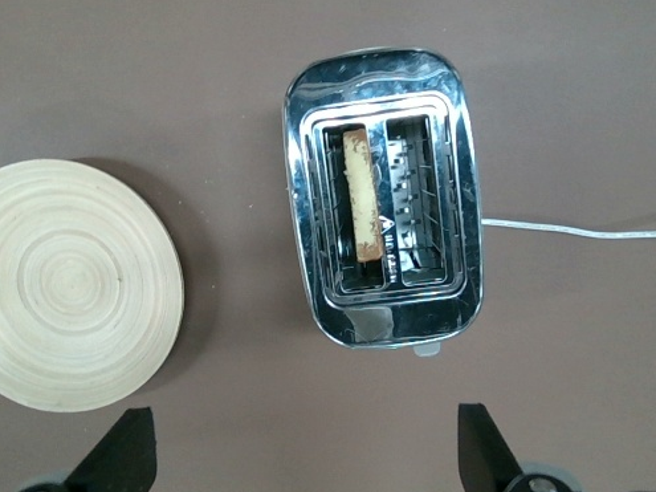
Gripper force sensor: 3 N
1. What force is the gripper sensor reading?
3 N
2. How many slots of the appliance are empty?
One slot is empty.
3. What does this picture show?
A shiny metal toaster with a slice of bread in its left slot sits on a brownish-grey surface beside a pale round plate, with two dark gripper fingers at the bottom edge.
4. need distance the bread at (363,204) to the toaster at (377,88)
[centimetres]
around 9.6 centimetres
